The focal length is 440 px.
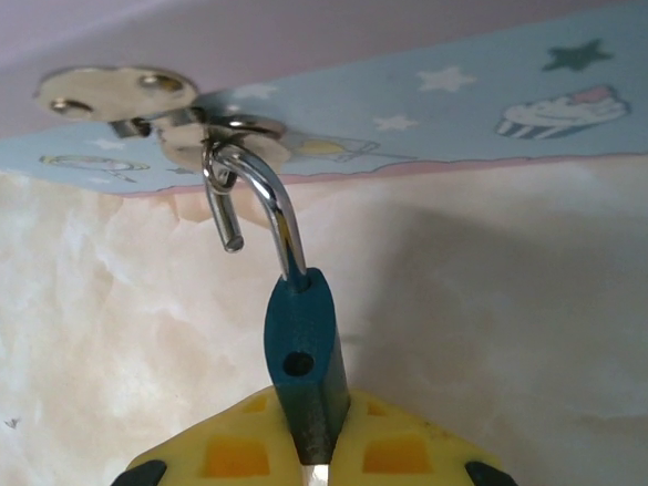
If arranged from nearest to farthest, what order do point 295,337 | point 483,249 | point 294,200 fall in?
point 295,337
point 483,249
point 294,200

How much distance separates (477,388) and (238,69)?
7.7cm

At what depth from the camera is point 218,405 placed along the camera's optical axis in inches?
4.71

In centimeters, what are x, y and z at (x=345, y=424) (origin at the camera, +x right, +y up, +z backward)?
(0.4, -3.2, -7.6)

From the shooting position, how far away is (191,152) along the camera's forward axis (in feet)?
0.25

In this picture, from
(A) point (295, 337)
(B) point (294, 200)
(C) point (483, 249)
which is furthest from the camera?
(B) point (294, 200)

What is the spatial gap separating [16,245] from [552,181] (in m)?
0.19

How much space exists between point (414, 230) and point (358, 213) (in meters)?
0.01

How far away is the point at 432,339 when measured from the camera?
9.6 cm

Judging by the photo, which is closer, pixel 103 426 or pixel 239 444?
pixel 239 444

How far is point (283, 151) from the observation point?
0.08 meters

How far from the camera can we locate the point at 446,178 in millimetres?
98

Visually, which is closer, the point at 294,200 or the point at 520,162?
the point at 520,162

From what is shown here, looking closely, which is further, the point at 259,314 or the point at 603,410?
the point at 259,314

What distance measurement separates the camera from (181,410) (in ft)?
0.41

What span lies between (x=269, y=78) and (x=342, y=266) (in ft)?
0.20

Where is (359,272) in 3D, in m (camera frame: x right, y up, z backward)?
(0.008, -0.007, -0.105)

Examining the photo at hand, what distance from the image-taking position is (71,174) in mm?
107

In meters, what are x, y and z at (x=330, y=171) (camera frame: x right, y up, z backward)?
(0.001, 0.016, -0.099)

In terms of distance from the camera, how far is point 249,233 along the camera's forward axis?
0.394 ft

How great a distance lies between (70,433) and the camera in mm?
146

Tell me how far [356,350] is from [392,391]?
0.041 feet

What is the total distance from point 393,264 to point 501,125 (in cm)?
4.2
